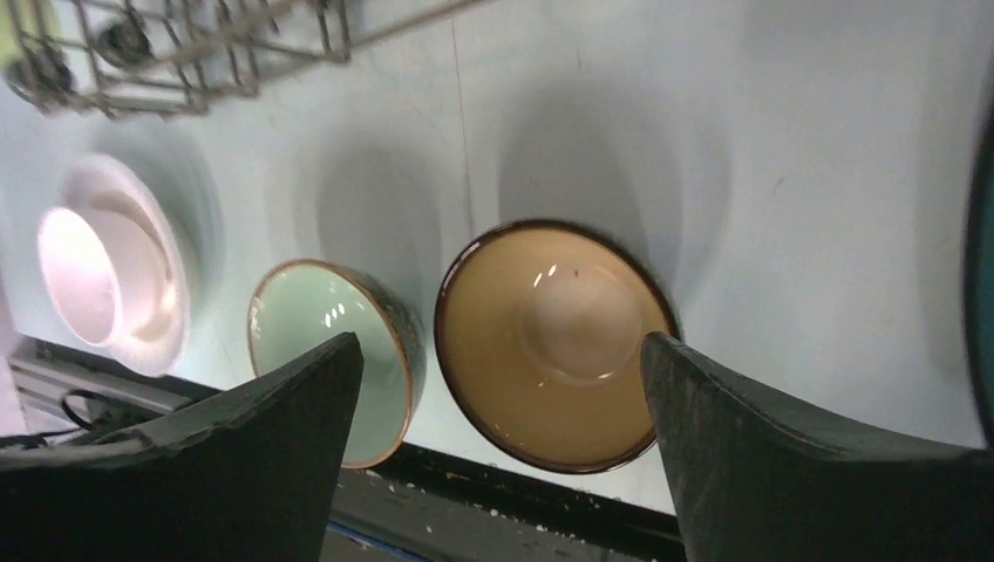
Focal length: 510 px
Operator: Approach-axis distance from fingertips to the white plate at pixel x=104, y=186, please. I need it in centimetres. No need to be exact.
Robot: 23 centimetres
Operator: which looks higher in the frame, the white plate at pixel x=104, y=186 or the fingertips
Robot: the white plate at pixel x=104, y=186
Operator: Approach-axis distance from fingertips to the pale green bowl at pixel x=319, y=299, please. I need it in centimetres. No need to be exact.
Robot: 10 centimetres
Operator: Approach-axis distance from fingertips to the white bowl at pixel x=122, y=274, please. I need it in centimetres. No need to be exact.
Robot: 16 centimetres
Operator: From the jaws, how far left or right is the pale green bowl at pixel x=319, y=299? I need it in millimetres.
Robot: left by 107 millimetres
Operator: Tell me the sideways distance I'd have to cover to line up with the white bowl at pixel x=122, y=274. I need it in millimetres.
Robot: left by 281 millimetres
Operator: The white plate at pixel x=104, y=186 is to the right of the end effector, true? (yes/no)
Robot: no
